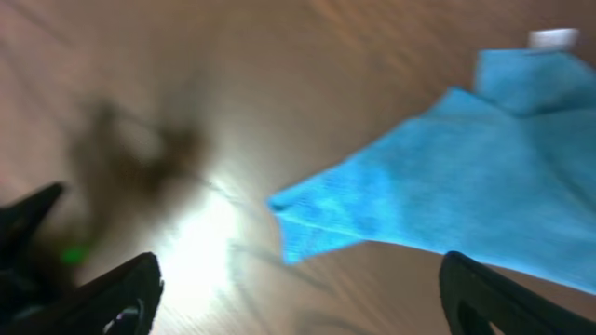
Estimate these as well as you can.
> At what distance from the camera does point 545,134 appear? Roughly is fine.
About 26 cm.
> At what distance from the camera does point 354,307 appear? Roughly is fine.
About 28 cm.
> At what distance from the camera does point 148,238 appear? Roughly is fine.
About 30 cm.
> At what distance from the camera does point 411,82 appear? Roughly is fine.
About 27 cm.
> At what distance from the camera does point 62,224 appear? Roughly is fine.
About 32 cm.
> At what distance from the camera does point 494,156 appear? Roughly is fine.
About 26 cm.
